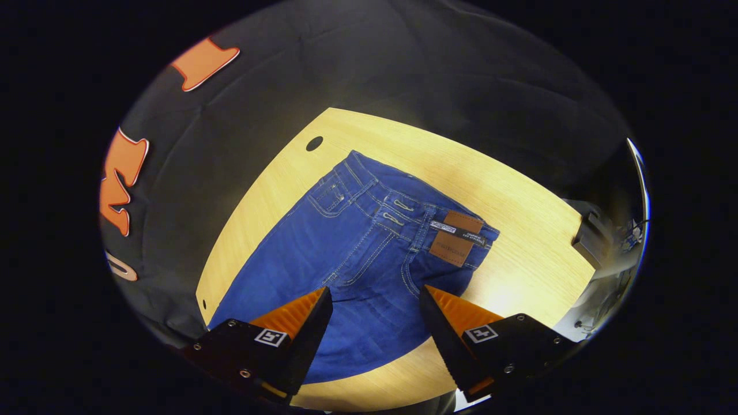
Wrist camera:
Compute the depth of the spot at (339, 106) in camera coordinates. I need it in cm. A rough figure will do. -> about 52 cm
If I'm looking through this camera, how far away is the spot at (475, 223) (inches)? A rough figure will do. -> about 7 in
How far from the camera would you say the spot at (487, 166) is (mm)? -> about 223 mm
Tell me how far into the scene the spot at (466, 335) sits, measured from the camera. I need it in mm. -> about 62 mm
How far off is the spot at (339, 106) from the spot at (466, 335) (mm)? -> about 675 mm
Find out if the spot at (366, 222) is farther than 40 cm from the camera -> no
